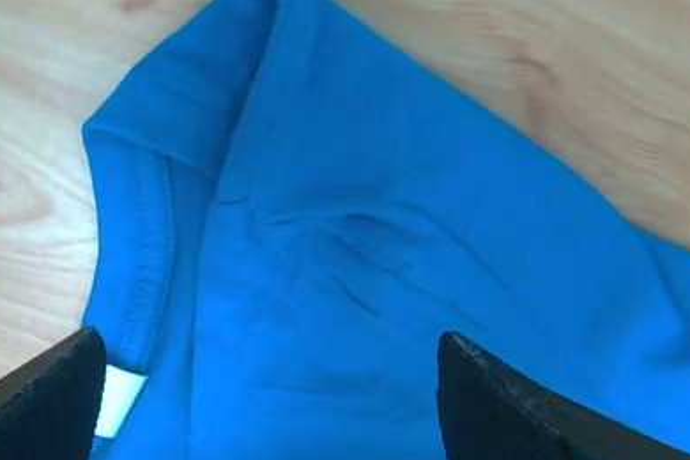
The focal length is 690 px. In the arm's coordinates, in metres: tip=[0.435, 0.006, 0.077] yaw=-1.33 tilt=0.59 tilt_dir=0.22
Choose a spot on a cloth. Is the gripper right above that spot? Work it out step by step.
Cloth: pixel (315, 207)
Going straight down, the gripper lands at: (267, 273)
Offset right in the image: about 0.013 m
Offset up in the image: about 0.021 m
Image right, in the arm's axes = (cos(yaw), sin(yaw)) = (cos(-1.33), sin(-1.33)) = (0.238, -0.971)
Image up, in the arm's axes = (-sin(yaw), cos(yaw)) = (0.971, 0.238)
Move = offset right * image right + offset up * image up = 0.013 * (0.238, -0.971) + 0.021 * (0.971, 0.238) = (0.023, -0.008) m
New position = tip + move = (0.435, 0.006) + (0.023, -0.008) = (0.458, -0.002) m
Distance to move = sqrt(0.023^2 + (-0.008)^2) = 0.024 m
Lined up (within 0.02 m)? 0.024 >= 0.02, so no
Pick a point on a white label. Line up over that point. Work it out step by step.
White label: pixel (122, 384)
Going straight down, the gripper lands at: (267, 273)
Offset right in the image: about -0.045 m
Offset up in the image: about -0.036 m
Image right, in the arm's axes = (cos(yaw), sin(yaw)) = (cos(-1.33), sin(-1.33)) = (0.238, -0.971)
Image up, in the arm's axes = (-sin(yaw), cos(yaw)) = (0.971, 0.238)
Move = offset right * image right + offset up * image up = -0.045 * (0.238, -0.971) + (-0.036) * (0.971, 0.238) = (-0.046, 0.035) m
New position = tip + move = (0.435, 0.006) + (-0.046, 0.035) = (0.389, 0.041) m
Distance to move = sqrt((-0.046)^2 + 0.035^2) = 0.058 m
Lined up before the move (within 0.02 m)? 0.058 >= 0.02, so no
